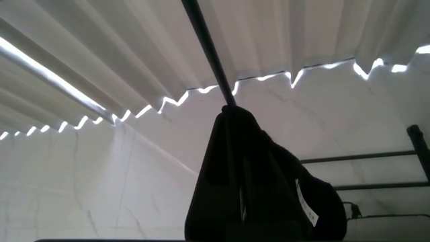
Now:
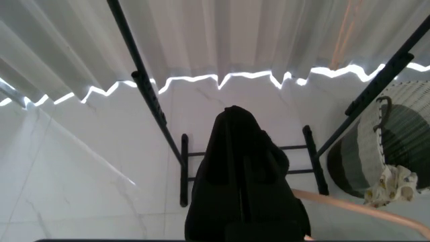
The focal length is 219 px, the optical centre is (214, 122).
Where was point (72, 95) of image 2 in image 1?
[150, 107]
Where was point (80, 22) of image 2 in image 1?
[152, 42]
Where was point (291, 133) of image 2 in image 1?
[390, 135]
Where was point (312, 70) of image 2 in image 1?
[418, 51]
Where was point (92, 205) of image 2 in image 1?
[179, 214]
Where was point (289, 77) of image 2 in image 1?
[381, 64]
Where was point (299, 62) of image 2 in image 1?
[395, 44]
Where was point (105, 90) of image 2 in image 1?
[177, 100]
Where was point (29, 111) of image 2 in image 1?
[117, 127]
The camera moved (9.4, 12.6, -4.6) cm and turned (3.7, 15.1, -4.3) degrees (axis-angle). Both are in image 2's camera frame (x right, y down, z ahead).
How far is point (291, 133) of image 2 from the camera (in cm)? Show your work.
Same point in image 1: (390, 135)
Lens distortion: small
Without the rotation = (390, 135) rotated by (-3.7, -15.1, 4.3) degrees = (309, 156)
Shift in y = 156 − 133 = 23 px
Pixels from centre = 156 − 122 = 34 px
Depth = (focal length × move down − pixels from centre × move ahead) / shift = (219 × 12.6 − 34 × (-4.6)) / 23 = (2759.4 − (-156.4)) / 23 = 2915.8 / 23 = 126.8 cm
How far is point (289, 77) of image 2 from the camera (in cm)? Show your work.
Same point in image 1: (381, 64)
Lens distortion: small
Without the rotation = (381, 64) rotated by (-3.7, -15.1, 4.3) degrees = (305, 95)
Shift in y = 95 − 77 = 18 px
Pixels from centre = 95 − 122 = -27 px
Depth = (focal length × move down − pixels from centre × move ahead) / shift = (219 × 12.6 − (-27) × (-4.6)) / 18 = (2759.4 − 124.2) / 18 = 2635.2 / 18 = 146.4 cm
